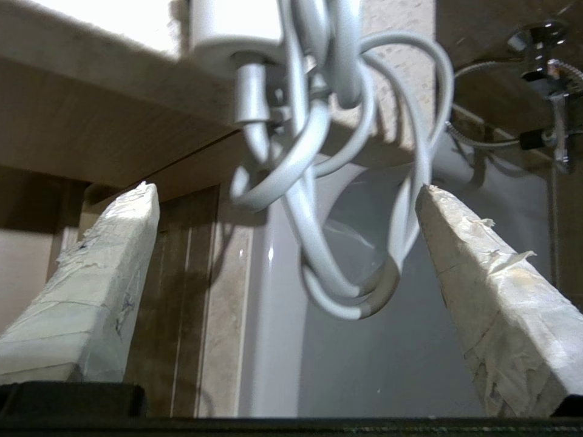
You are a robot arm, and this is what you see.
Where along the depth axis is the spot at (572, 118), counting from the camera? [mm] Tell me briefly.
The spot at (572, 118) has a depth from the camera of 558 millimeters.
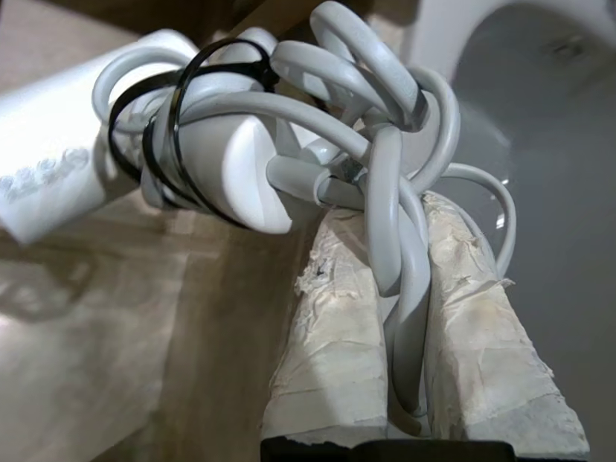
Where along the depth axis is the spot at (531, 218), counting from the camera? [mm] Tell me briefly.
The spot at (531, 218) has a depth from the camera of 962 millimeters.
